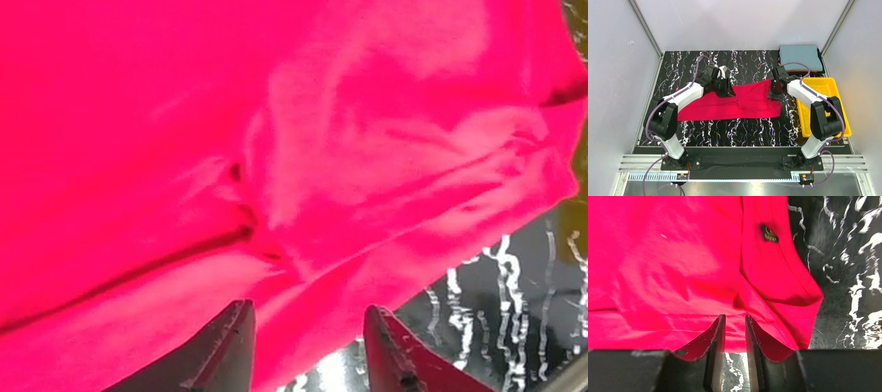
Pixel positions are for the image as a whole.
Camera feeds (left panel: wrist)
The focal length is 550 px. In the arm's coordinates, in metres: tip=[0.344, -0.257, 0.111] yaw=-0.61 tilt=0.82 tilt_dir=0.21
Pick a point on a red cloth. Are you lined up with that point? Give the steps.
Red cloth: pixel (215, 88)
Spot straight below the gripper: (176, 239)
Gap right in the image ≈ 0.017 m
Gap up in the image ≈ 0.058 m
Image right, in the arm's axes = (cos(yaw), sin(yaw)) = (cos(-0.61), sin(-0.61)) = (0.820, -0.573)
Image up, in the arm's axes = (-sin(yaw), cos(yaw)) = (0.573, 0.820)
Move = gap right * image right + gap up * image up = 0.017 * (0.820, -0.573) + 0.058 * (0.573, 0.820) = (0.047, 0.038) m
Goal = tip + move = (0.344, -0.257) + (0.047, 0.038) = (0.391, -0.219) m
Distance to move = sqrt(0.047^2 + 0.038^2) = 0.060 m
Lined up (within 0.02 m)? 0.060 >= 0.02, so no
